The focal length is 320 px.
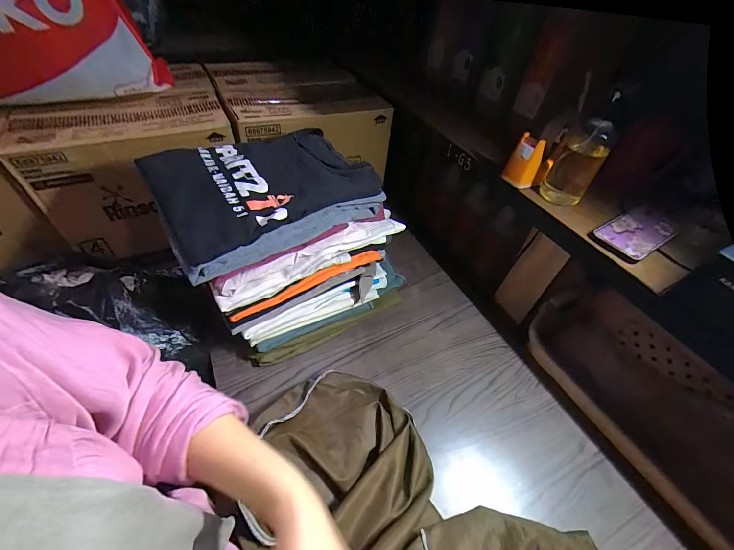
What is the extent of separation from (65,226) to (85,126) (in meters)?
0.207

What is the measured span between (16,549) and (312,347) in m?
0.508

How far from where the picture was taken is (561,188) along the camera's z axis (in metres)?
0.605

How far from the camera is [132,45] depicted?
65.9 cm

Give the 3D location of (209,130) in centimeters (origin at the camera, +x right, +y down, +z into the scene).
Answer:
(-32.8, -30.0, 67.2)

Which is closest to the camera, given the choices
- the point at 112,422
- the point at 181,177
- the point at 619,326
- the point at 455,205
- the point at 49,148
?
the point at 112,422

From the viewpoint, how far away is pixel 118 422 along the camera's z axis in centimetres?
27.5

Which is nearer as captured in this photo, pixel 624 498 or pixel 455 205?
pixel 624 498

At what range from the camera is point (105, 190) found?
2.182 feet

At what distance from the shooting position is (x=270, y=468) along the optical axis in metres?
0.287

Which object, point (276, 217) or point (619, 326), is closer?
point (276, 217)

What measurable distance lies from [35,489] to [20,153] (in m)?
0.678

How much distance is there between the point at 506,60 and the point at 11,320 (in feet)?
3.049

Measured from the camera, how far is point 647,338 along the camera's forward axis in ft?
2.631

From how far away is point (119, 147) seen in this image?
0.617 meters

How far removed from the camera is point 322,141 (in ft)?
1.981

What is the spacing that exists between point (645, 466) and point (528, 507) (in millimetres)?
225

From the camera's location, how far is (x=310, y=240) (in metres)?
0.531

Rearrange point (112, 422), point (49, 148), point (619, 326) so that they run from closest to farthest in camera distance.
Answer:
point (112, 422) → point (49, 148) → point (619, 326)

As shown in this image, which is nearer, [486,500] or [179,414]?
[179,414]

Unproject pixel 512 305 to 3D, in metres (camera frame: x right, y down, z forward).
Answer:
(0.390, 0.081, 0.868)

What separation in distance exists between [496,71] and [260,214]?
26.53 inches

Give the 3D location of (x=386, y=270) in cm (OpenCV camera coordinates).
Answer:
(4.5, -0.9, 75.5)
